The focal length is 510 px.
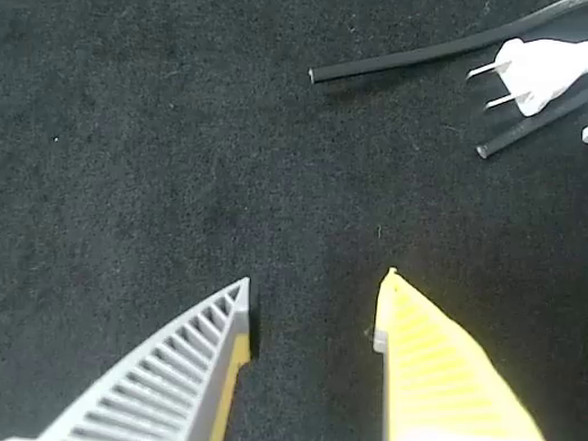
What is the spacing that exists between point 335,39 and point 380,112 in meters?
0.032

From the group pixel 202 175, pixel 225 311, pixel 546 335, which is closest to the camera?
pixel 225 311

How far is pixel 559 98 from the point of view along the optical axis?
0.172 metres

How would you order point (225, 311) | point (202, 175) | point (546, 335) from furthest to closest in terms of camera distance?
point (202, 175)
point (546, 335)
point (225, 311)

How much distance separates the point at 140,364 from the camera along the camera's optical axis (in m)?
0.094

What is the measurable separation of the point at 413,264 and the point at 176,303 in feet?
0.255

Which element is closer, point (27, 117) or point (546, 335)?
point (546, 335)

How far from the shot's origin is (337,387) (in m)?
0.159

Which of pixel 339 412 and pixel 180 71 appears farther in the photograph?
pixel 180 71

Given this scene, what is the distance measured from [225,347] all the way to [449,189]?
0.099 m

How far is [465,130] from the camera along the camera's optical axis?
173 mm

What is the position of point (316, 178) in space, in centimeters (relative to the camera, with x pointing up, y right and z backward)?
(1.4, 0.7, -17.4)

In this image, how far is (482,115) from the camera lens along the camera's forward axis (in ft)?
0.568

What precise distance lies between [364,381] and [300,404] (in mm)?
21

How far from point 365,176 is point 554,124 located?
0.063 metres

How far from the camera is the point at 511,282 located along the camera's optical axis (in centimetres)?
16.1

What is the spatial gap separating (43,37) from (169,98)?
0.058 metres

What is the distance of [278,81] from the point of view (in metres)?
0.182

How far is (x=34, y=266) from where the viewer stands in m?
0.176

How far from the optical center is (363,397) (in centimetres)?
15.8

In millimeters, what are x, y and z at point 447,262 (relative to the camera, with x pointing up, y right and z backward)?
(-13, 48, -164)

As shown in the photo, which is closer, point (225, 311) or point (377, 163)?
point (225, 311)

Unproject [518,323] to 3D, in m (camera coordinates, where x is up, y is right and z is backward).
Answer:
(-0.031, 0.068, -0.158)
